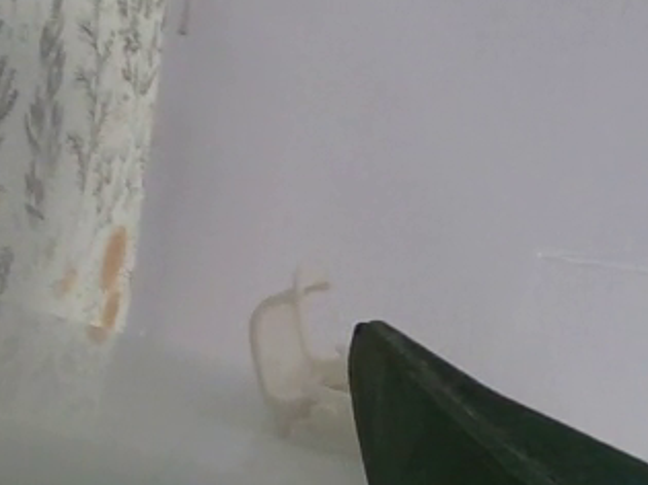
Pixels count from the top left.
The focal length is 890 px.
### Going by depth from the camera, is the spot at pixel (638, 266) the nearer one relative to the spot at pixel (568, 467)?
no

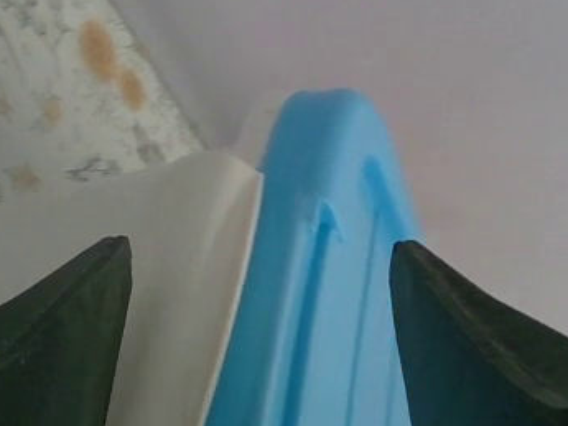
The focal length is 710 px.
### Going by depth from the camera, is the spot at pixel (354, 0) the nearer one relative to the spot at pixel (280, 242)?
no

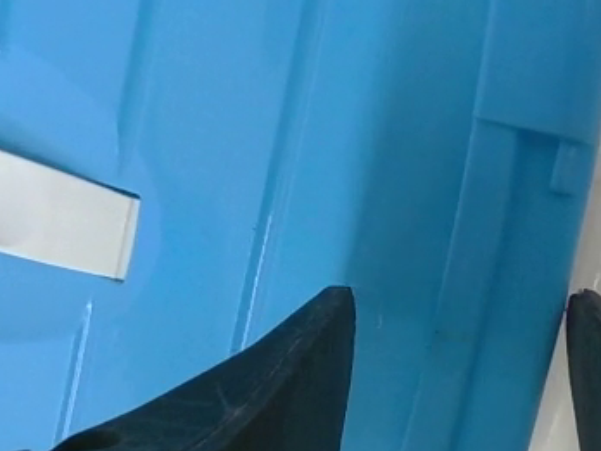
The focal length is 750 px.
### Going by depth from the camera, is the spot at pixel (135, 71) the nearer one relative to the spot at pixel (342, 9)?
no

